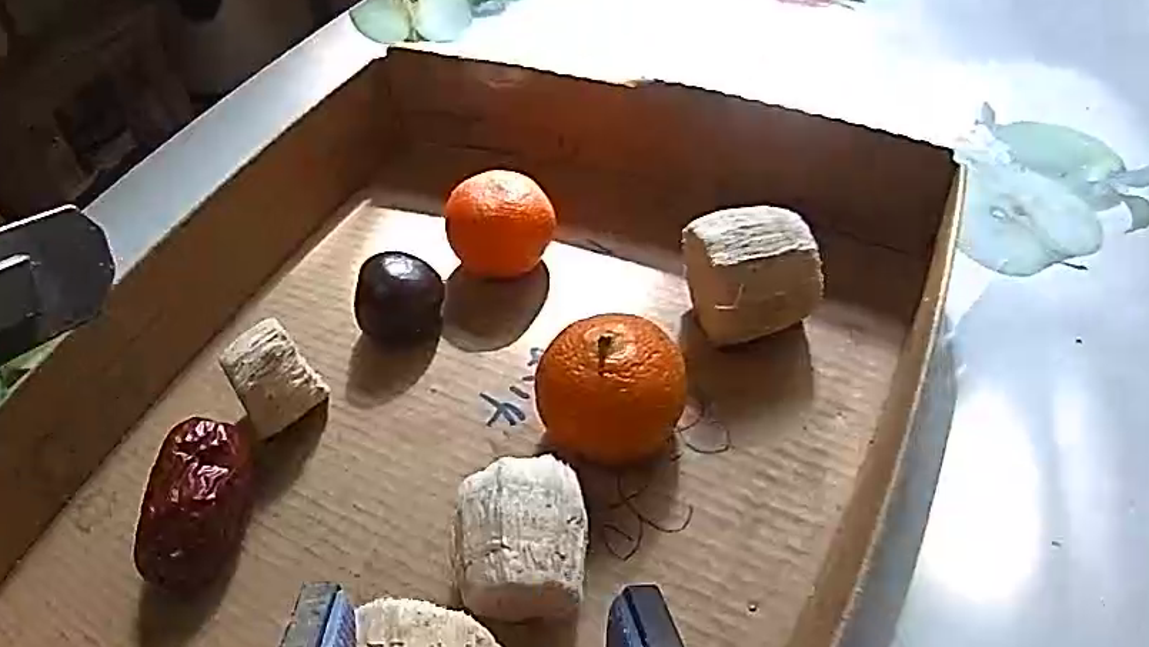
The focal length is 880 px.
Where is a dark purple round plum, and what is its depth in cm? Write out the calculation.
Position in the image: (398, 294)
Edges: (398, 252), (398, 350)
Apparent size = 350 - 252 = 98 px
Physical size ~ 2.7 cm
Distance = focal length * physical size / apparent size = 880 * 2.7 / 98 = 24.2 cm
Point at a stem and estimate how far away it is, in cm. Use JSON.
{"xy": [605, 347], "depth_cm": 19.1}
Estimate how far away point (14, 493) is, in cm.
22.3
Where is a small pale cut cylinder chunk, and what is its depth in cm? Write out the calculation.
Position in the image: (274, 376)
Edges: (246, 330), (298, 424)
Apparent size = sqrt((298 - 246)**2 + (424 - 330)**2) = 107 px
Physical size ~ 2.8 cm
Distance = focal length * physical size / apparent size = 880 * 2.8 / 107 = 23.0 cm
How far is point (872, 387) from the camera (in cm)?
20.6
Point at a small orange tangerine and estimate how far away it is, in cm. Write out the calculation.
Position in the image: (498, 223)
Edges: (488, 283), (509, 171)
Apparent size = sqrt((509 - 488)**2 + (283 - 171)**2) = 114 px
Physical size ~ 3.2 cm
Distance = focal length * physical size / apparent size = 880 * 3.2 / 114 = 24.7 cm
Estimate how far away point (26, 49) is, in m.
1.39
